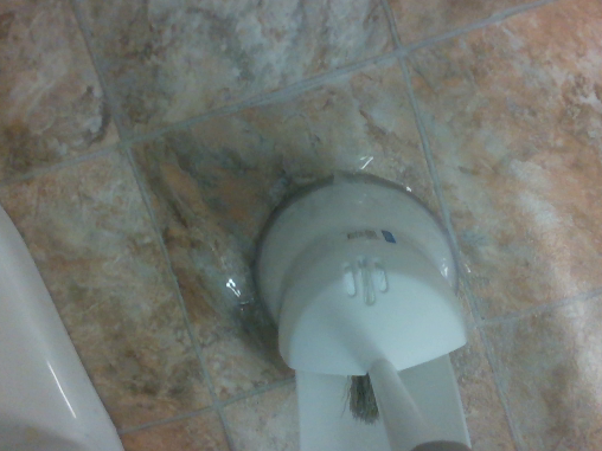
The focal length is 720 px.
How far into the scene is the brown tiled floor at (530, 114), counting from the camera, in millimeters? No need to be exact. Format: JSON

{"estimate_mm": 360}

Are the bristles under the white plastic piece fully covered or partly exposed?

Partly exposed

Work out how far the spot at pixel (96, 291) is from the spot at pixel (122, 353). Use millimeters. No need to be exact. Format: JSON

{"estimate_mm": 36}

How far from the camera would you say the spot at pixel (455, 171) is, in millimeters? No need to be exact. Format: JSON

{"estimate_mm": 366}

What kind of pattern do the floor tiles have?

A mottled, marble-like pattern

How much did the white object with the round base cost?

Can't tell from the photo

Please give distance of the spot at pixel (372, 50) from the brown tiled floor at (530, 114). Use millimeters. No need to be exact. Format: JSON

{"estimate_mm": 85}

